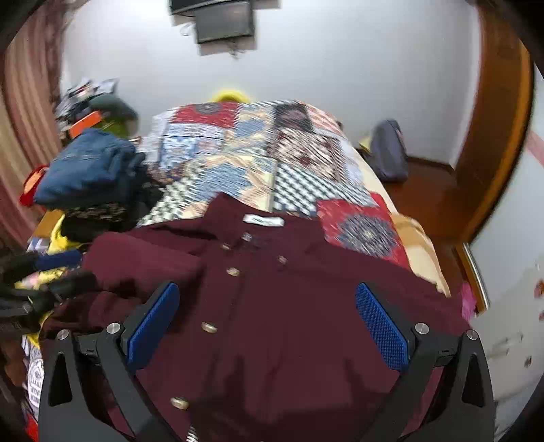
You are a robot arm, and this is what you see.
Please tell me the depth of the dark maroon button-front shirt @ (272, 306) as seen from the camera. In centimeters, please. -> Maybe 24.7 centimeters.
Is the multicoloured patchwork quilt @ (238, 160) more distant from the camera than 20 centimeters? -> yes
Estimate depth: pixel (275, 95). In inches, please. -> 52.0 inches or so.
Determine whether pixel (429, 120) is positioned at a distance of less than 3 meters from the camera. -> yes
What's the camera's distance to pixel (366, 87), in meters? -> Its depth is about 1.168 meters.
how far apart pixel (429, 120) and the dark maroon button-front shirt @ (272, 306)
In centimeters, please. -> Best guess: 197.7 centimeters.
